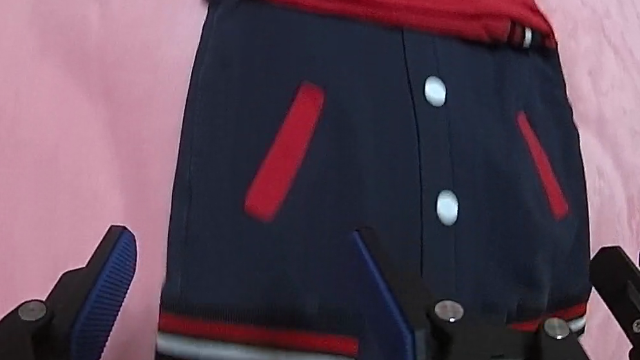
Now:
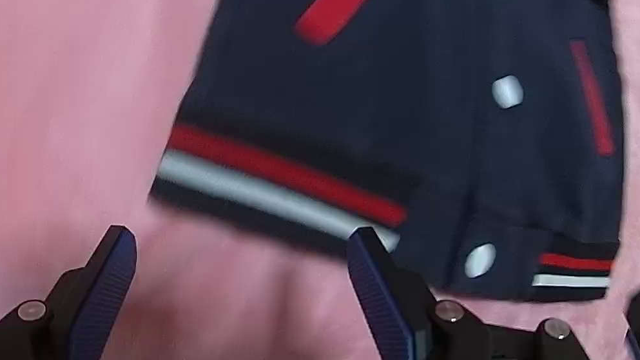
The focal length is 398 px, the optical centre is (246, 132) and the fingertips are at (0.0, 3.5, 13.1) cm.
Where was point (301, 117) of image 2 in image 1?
[256, 290]
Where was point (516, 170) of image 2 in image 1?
[465, 273]
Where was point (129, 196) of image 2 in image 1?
out of view
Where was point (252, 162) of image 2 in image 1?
[228, 333]
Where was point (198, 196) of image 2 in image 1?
out of view
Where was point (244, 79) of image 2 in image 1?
[204, 268]
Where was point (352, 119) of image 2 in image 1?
[300, 280]
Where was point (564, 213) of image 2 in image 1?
[521, 291]
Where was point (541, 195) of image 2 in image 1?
[494, 285]
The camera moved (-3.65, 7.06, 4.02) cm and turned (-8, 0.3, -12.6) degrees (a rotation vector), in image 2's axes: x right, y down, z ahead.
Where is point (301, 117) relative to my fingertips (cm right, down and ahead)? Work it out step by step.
Match in image 1: (256, 290)
Lens distortion: too large to triangulate
Depth ~ 20.2 cm
Right of the camera = (x - centre x) * depth / focal length = (301 - 246) * 20.2 / 398 = 2.8 cm
Down from the camera = (y - centre y) * depth / focal length = (117 - 132) * 20.2 / 398 = -0.8 cm
From the fingertips = (right, down, depth) - fingertips = (2.8, -0.8, 20.2) - (0.0, 3.5, 13.1) = (2.8, -4.3, 7.1) cm
Between the fingers? no
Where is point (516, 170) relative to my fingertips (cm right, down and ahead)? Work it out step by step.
Match in image 1: (465, 273)
Lens distortion: too large to triangulate
Depth ~ 20.6 cm
Right of the camera ~ 16.9 cm
Down from the camera ~ 2.4 cm
From the fingertips = (right, down, depth) - fingertips = (16.9, 2.4, 20.6) - (0.0, 3.5, 13.1) = (16.9, -1.1, 7.5) cm
Between the fingers? no
